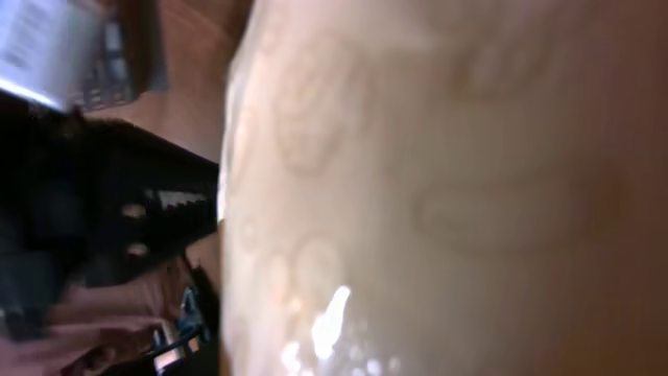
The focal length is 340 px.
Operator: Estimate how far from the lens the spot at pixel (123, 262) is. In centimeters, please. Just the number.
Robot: 15.4
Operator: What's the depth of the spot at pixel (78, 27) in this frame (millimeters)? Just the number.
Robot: 113
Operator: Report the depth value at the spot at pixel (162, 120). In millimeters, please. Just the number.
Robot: 489
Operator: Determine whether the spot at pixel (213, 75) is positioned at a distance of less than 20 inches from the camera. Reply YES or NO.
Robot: YES
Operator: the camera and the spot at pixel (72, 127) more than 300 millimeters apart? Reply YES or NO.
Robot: NO
